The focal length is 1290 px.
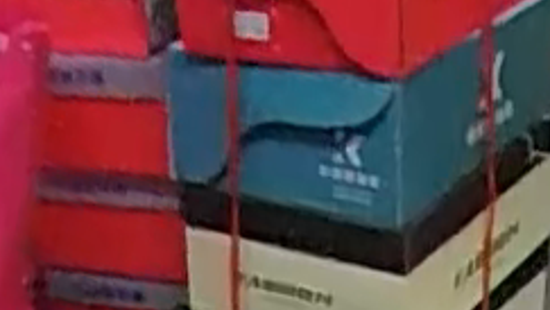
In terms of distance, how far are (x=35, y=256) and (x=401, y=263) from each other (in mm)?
480

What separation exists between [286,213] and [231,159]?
0.208 feet

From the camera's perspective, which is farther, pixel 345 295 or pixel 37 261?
pixel 37 261

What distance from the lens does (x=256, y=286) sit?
42.24 inches

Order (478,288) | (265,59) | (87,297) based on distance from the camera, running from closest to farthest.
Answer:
1. (265,59)
2. (478,288)
3. (87,297)

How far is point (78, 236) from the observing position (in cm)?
127.3

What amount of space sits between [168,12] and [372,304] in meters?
0.30

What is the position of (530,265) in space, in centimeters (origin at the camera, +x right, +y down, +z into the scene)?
(23.2, 10.1, 117.9)

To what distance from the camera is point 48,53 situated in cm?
117.7

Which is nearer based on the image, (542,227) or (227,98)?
(227,98)

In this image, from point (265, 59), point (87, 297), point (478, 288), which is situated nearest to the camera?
point (265, 59)

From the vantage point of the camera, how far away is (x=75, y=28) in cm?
117.5

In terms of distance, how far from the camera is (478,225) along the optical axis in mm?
1067

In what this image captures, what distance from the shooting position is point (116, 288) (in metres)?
1.26

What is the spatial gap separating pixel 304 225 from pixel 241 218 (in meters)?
0.06

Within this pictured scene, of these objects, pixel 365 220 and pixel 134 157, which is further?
pixel 134 157

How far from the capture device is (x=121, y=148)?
1180 mm

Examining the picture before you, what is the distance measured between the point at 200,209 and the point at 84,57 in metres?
0.19

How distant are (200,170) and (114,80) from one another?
12.9 cm

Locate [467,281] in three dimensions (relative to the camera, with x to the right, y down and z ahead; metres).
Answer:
(0.160, 0.105, 1.075)

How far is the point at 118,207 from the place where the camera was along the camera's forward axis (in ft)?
3.98

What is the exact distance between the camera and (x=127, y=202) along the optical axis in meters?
1.20

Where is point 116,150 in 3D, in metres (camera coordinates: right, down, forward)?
(-0.146, -0.004, 1.186)
